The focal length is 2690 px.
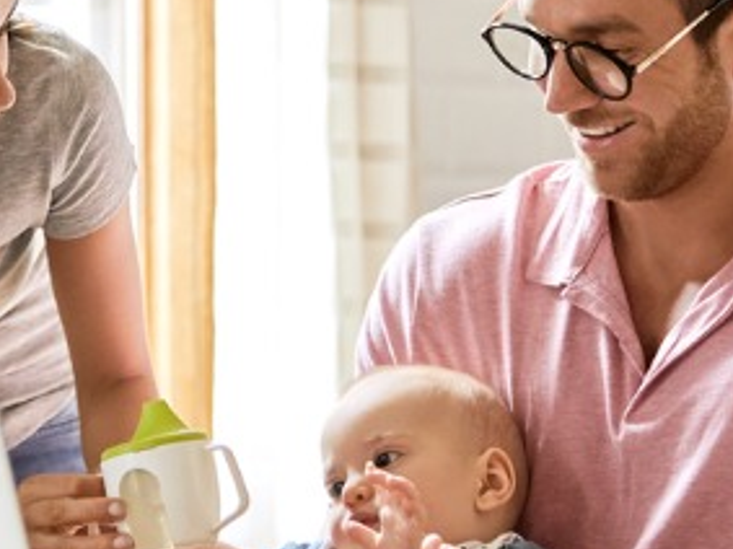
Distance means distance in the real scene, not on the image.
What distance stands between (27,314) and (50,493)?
0.78 meters

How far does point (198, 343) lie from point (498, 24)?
183 cm

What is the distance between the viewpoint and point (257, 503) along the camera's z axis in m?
3.85

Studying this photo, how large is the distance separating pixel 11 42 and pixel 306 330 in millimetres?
1597

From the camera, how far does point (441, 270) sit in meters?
2.12

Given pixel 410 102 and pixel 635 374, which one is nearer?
pixel 635 374

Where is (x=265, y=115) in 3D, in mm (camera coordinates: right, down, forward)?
(-144, -228, 3840)

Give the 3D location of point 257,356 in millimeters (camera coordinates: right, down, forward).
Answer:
(-156, 117, 3860)

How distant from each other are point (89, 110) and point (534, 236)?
1.46 feet

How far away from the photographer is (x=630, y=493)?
1958 millimetres

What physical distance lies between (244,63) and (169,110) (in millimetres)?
141

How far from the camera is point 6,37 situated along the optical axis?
2.20 meters

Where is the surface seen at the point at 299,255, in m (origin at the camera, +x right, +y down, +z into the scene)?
(-0.10, -0.03, 3.88)

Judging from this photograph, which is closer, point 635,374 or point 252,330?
point 635,374

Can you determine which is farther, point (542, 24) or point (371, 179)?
point (371, 179)

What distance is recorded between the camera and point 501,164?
410 centimetres

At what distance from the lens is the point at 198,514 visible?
167 centimetres

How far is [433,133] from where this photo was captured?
13.5 ft

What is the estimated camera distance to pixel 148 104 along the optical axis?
12.5ft

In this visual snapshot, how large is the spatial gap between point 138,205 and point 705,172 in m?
1.93

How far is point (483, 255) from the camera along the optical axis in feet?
6.93
